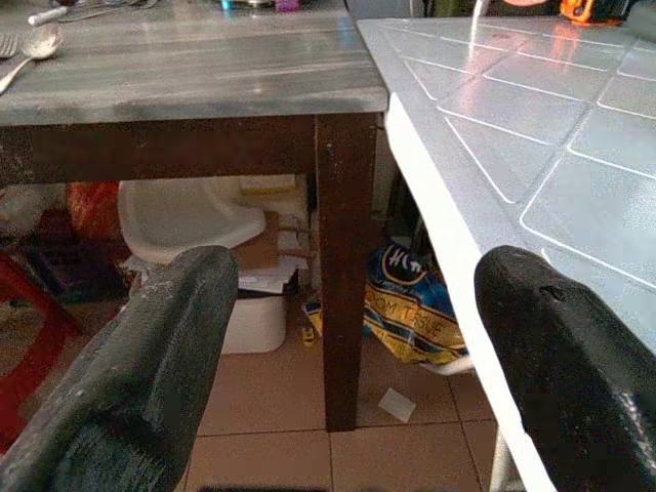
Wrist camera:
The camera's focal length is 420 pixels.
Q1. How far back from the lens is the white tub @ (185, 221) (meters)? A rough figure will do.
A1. I'd estimate 0.91 m.

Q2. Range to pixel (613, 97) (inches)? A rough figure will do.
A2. Approximately 14 in.

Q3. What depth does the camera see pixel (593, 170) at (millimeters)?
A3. I'd estimate 256 mm.

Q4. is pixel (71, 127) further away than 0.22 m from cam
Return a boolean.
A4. True

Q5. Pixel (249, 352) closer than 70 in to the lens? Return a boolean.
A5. True

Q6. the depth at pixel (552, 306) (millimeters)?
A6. Roughly 74 mm from the viewpoint.

